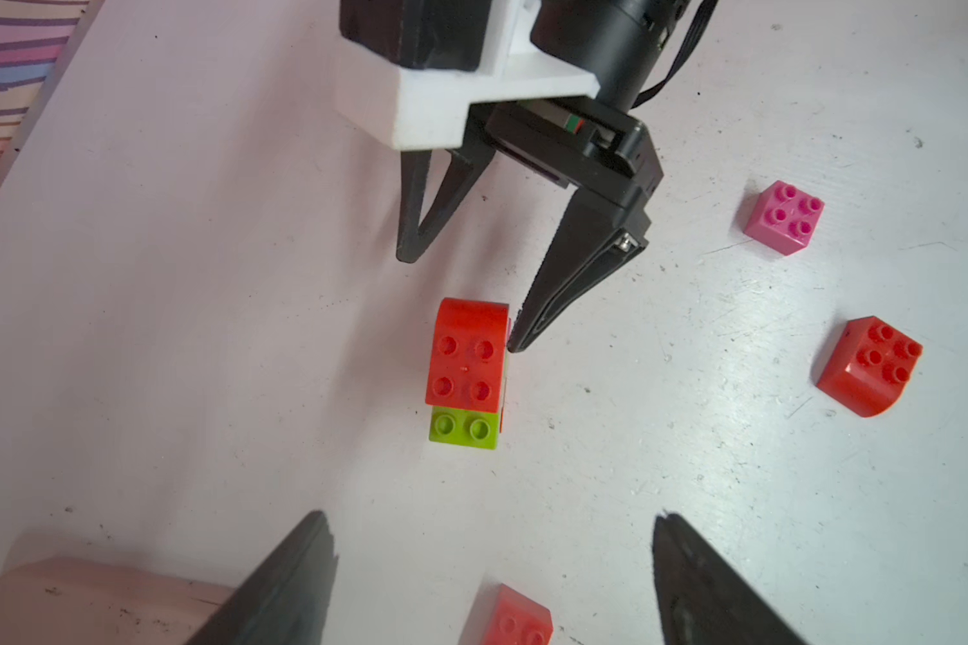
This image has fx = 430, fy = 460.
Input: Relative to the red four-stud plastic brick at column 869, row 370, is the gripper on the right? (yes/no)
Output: no
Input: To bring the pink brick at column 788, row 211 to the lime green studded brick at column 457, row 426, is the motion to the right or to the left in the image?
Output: left
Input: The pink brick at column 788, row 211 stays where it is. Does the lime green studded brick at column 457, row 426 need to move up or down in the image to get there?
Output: up
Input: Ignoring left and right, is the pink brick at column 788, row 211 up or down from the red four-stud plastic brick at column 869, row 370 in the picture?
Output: up
